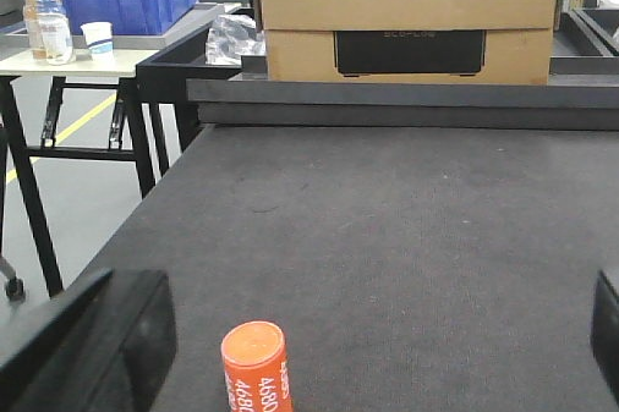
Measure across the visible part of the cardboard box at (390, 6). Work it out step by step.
Physical span ≈ 43.5 cm
Opposite edges: (261, 6), (553, 6)
Apparent span = 553 - 261 = 292 px
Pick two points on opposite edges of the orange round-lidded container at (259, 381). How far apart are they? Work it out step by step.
Physical span ≈ 4.3 cm
Opposite edges: (226, 385), (287, 378)
Apparent span = √((287 - 226)² + (385 - 378)²) = 61 px
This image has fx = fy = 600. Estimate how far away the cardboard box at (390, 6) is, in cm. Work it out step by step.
Depth = focal length × physical span / apparent span = 600 × 43.5 / 292 = 89.4 cm
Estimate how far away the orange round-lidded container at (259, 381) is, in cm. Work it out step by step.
Depth = focal length × physical span / apparent span = 600 × 4.3 / 61 = 42.3 cm
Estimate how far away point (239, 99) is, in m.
0.935
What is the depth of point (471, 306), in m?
0.583
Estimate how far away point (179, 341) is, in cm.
54.9
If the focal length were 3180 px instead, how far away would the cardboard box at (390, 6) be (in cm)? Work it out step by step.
Depth = focal length × physical span / apparent span = 3180 × 43.5 / 292 = 473.7 cm
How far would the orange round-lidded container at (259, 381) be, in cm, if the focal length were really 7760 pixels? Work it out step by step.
Depth = focal length × physical span / apparent span = 7760 × 4.3 / 61 = 547.0 cm
